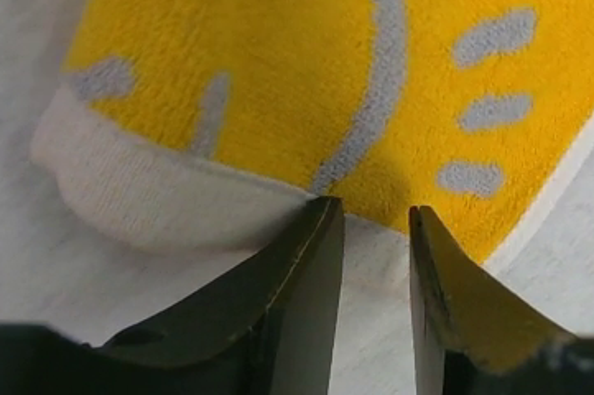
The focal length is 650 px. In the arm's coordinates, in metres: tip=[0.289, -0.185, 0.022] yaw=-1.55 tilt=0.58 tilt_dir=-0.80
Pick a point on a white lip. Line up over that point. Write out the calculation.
White lip: at (143, 191)
Spot straight below the gripper: (364, 205)
Offset right in the image: about -0.047 m
Offset up in the image: about 0.017 m
Image right, in the arm's axes = (cos(yaw), sin(yaw)) = (cos(-1.55), sin(-1.55)) = (0.021, -1.000)
Image up, in the arm's axes = (-sin(yaw), cos(yaw)) = (1.000, 0.021)
Move = offset right * image right + offset up * image up = -0.047 * (0.021, -1.000) + 0.017 * (1.000, 0.021) = (0.016, 0.047) m
Target = tip + move = (0.289, -0.185) + (0.016, 0.047) = (0.305, -0.138) m
Length of the move = sqrt(0.016^2 + 0.047^2) = 0.050 m
Lined up before the move (within 0.02 m)? 0.050 >= 0.02, so no
